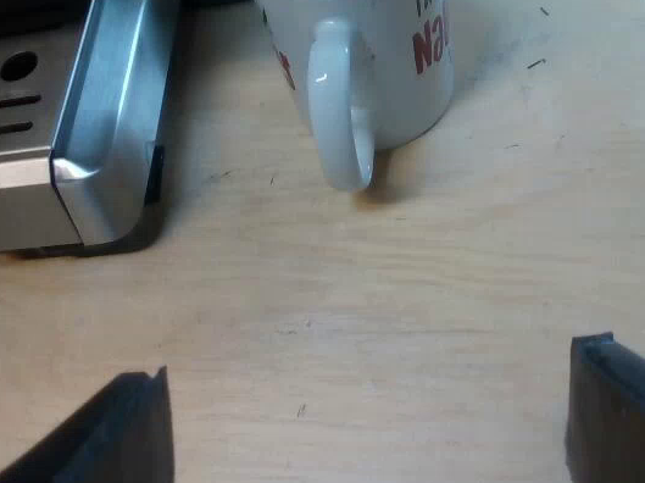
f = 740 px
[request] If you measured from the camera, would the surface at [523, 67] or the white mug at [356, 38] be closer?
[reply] Closer: the white mug at [356, 38]
